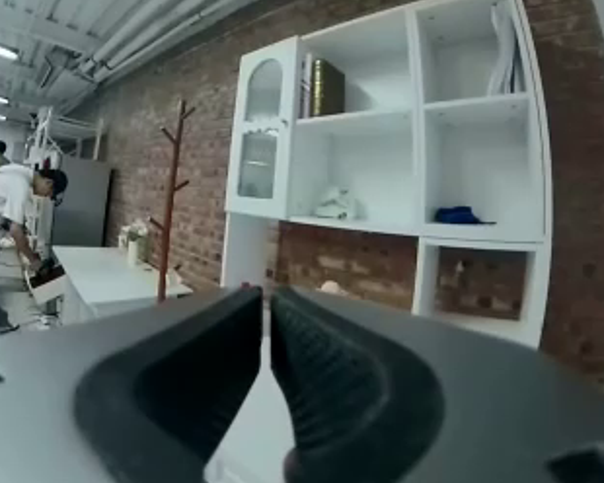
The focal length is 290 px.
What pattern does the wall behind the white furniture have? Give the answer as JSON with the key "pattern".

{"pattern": "brick"}

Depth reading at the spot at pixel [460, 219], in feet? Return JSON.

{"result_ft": 2.5}

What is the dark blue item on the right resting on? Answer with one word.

Shelf

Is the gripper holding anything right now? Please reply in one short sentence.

The gripper doesn't appear to be holding anything.

